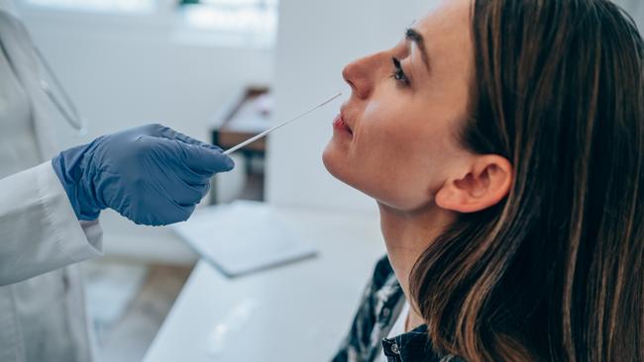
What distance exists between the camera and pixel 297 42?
5.22ft

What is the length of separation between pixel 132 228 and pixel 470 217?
6.76 ft

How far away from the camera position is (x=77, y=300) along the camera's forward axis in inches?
43.4

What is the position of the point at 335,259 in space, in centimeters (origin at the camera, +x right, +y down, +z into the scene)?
(3, 20, 150)

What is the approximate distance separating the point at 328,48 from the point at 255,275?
63 centimetres

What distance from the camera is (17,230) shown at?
32.2 inches

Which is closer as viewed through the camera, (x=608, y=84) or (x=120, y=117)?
(x=608, y=84)

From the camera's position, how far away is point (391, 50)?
937 millimetres

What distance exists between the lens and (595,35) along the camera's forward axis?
2.49 feet

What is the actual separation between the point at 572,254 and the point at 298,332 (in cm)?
60

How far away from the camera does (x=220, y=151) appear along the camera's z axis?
90cm

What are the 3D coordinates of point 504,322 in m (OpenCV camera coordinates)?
(0.27, 0.21, 0.87)

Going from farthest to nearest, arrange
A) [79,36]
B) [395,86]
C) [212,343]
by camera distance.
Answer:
[79,36], [212,343], [395,86]

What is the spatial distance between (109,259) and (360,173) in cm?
208

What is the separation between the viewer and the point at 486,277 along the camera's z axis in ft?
2.74

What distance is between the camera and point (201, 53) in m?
2.47

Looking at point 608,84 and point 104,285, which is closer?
point 608,84

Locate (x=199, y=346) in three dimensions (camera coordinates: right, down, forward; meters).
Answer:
(-0.24, 0.32, 1.15)

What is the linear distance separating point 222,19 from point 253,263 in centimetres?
159

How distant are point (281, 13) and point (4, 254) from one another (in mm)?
992

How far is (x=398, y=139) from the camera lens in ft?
2.85

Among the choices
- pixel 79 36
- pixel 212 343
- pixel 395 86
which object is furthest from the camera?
pixel 79 36

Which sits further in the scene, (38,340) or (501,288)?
(38,340)
